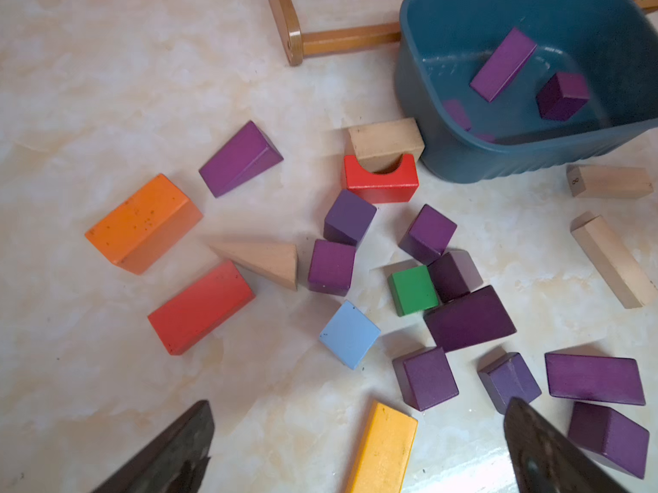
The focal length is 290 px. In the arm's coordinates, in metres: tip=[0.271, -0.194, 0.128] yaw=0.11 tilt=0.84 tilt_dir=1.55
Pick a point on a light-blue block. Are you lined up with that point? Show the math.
Light-blue block: pixel (350, 334)
Where the gripper would land, going straight down: (333, 387)
Gap right in the image ≈ 0.008 m
Gap up in the image ≈ 0.031 m
Image right, in the arm's axes = (cos(yaw), sin(yaw)) = (cos(0.11), sin(0.11)) = (0.994, 0.110)
Image up, in the arm's axes = (-sin(yaw), cos(yaw)) = (-0.110, 0.994)
Move = gap right * image right + gap up * image up = 0.008 * (0.994, 0.110) + 0.031 * (-0.110, 0.994) = (0.005, 0.032) m
New position = tip + move = (0.271, -0.194) + (0.005, 0.032) = (0.276, -0.162) m
Length of the move = sqrt(0.005^2 + 0.032^2) = 0.032 m
Lined up (within 0.02 m)? 0.032 >= 0.02, so no
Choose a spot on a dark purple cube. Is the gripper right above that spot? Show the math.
Dark purple cube: pixel (425, 376)
Where the gripper would land, going straight down: (333, 387)
Gap right in the image ≈ 0.057 m
Gap up in the image ≈ 0.007 m
Image right, in the arm's axes = (cos(yaw), sin(yaw)) = (cos(0.11), sin(0.11)) = (0.994, 0.110)
Image up, in the arm's axes = (-sin(yaw), cos(yaw)) = (-0.110, 0.994)
Move = gap right * image right + gap up * image up = 0.057 * (0.994, 0.110) + 0.007 * (-0.110, 0.994) = (0.056, 0.013) m
New position = tip + move = (0.271, -0.194) + (0.056, 0.013) = (0.327, -0.181) m
Length of the move = sqrt(0.056^2 + 0.013^2) = 0.057 m
Lined up (within 0.02 m)? 0.057 >= 0.02, so no
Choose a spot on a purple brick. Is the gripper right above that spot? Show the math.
Purple brick: pixel (590, 378)
Where the gripper would land, going straight down: (333, 387)
Gap right in the image ≈ 0.191 m
Gap up in the image ≈ 0.004 m
Image right, in the arm's axes = (cos(yaw), sin(yaw)) = (cos(0.11), sin(0.11)) = (0.994, 0.110)
Image up, in the arm's axes = (-sin(yaw), cos(yaw)) = (-0.110, 0.994)
Move = gap right * image right + gap up * image up = 0.191 * (0.994, 0.110) + 0.004 * (-0.110, 0.994) = (0.189, 0.025) m
New position = tip + move = (0.271, -0.194) + (0.189, 0.025) = (0.460, -0.169) m
Length of the move = sqrt(0.189^2 + 0.025^2) = 0.191 m
Lined up (within 0.02 m)? 0.191 >= 0.02, so no
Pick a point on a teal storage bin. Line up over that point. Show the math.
Teal storage bin: pixel (596, 37)
Where the gripper would land, going straight down: (333, 387)
Gap right in the image ≈ 0.249 m
Gap up in the image ≈ 0.293 m
Image right, in the arm's axes = (cos(yaw), sin(yaw)) = (cos(0.11), sin(0.11)) = (0.994, 0.110)
Image up, in the arm's axes = (-sin(yaw), cos(yaw)) = (-0.110, 0.994)
Move = gap right * image right + gap up * image up = 0.249 * (0.994, 0.110) + 0.293 * (-0.110, 0.994) = (0.215, 0.319) m
New position = tip + move = (0.271, -0.194) + (0.215, 0.319) = (0.486, 0.125) m
Length of the move = sqrt(0.215^2 + 0.319^2) = 0.385 m
Already lined up (within 0.02 m)? 0.385 >= 0.02, so no
